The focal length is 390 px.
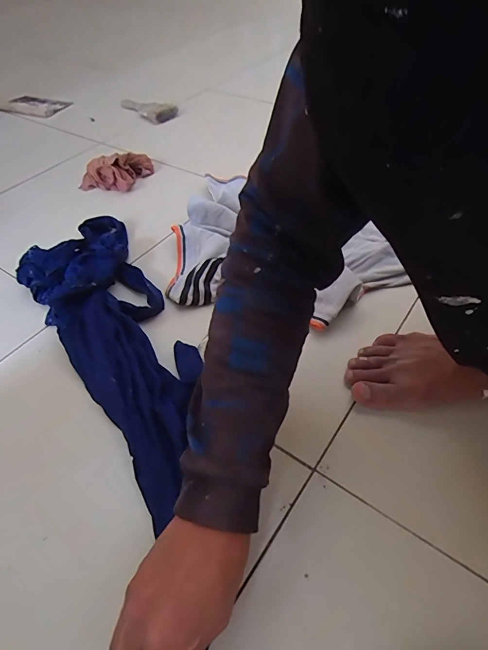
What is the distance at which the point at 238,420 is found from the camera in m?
0.302

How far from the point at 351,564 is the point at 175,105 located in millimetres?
1076

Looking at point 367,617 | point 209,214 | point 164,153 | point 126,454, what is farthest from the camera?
point 164,153

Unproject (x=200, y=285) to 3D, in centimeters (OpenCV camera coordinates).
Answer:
(-6.0, -5.4, 53.5)

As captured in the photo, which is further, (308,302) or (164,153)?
(164,153)

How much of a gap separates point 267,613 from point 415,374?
264mm

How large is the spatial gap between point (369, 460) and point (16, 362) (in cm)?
43.9

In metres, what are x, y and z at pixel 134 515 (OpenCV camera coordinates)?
(-0.107, 0.186, 0.381)

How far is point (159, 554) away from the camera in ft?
0.934

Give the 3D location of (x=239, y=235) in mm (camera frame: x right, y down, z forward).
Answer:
(-4, -77, 334)

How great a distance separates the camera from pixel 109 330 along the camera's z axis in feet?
1.603

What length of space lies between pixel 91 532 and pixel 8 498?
0.300 ft

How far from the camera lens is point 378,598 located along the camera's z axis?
0.323 m

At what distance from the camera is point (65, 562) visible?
35.3cm

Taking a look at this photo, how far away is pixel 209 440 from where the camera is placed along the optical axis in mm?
301

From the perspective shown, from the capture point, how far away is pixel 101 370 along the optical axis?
45.5cm

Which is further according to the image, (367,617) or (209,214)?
(209,214)

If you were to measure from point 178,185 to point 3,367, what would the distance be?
1.473 ft

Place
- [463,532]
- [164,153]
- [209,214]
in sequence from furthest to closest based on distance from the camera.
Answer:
[164,153] > [209,214] > [463,532]

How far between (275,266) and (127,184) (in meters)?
0.563

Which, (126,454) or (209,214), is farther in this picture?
(209,214)

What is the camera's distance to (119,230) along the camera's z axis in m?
0.664

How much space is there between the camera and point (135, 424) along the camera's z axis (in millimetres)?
405
